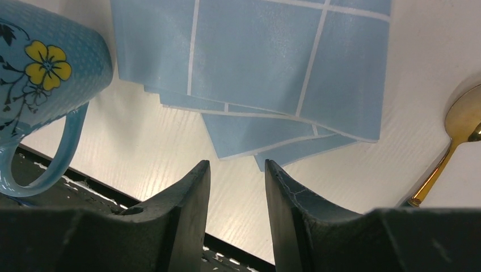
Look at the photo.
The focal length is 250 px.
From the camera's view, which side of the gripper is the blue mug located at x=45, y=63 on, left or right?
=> left
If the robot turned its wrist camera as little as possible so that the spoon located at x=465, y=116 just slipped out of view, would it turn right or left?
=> left
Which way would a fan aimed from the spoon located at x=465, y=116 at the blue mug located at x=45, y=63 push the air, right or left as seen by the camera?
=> left
